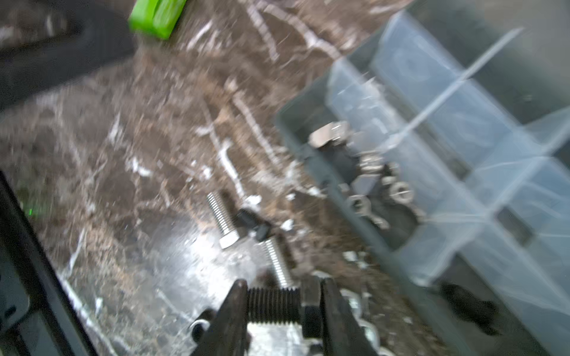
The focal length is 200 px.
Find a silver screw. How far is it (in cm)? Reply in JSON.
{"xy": [230, 236], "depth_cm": 16.8}
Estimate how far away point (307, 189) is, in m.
0.196
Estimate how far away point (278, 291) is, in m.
0.092
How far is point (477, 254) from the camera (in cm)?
16.0
